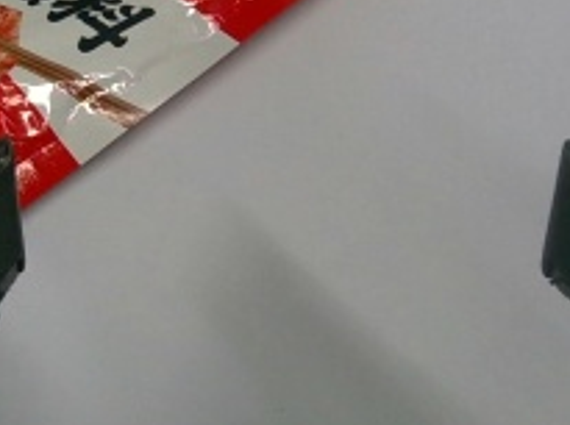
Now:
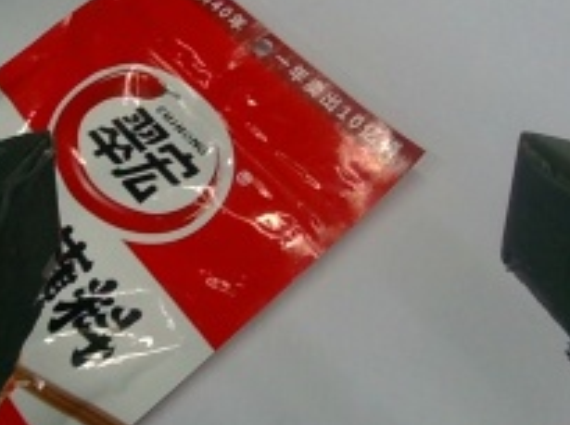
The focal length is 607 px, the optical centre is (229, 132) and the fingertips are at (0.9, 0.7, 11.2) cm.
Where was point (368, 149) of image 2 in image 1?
out of view
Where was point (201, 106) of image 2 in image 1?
out of view
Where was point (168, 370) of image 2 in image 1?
[187, 61]
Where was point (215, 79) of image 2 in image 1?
out of view
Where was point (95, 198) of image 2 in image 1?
out of view
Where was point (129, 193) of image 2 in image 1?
out of view
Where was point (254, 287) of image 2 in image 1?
out of view
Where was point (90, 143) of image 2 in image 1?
out of view
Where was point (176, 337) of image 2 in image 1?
[193, 32]
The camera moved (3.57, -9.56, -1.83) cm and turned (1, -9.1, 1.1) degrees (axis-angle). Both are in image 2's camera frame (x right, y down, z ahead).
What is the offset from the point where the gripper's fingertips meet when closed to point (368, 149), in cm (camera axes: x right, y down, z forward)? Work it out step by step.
Same point in image 1: out of view, so can't triangulate
Depth by eye: about 22.5 cm
Right of the camera = (x - centre x) * depth / focal length = (368 - 229) * 22.5 / 607 = 5.2 cm
Down from the camera = (y - centre y) * depth / focal length = (149 - 132) * 22.5 / 607 = 0.6 cm
From the fingertips = (right, down, depth) - fingertips = (5.2, 0.6, 22.5) - (0.9, 0.7, 11.2) = (4.3, -0.1, 11.3) cm
Is that point where the fingertips would close? no
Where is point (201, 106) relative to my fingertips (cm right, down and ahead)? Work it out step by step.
Same point in image 1: out of view, so can't triangulate
Depth by eye: about 24.3 cm
Right of the camera = (x - centre x) * depth / focal length = (201 - 229) * 24.3 / 607 = -1.1 cm
Down from the camera = (y - centre y) * depth / focal length = (106 - 132) * 24.3 / 607 = -1.0 cm
From the fingertips = (right, down, depth) - fingertips = (-1.1, -1.0, 24.3) - (0.9, 0.7, 11.2) = (-2.0, -1.7, 13.1) cm
Is that point where the fingertips would close? no
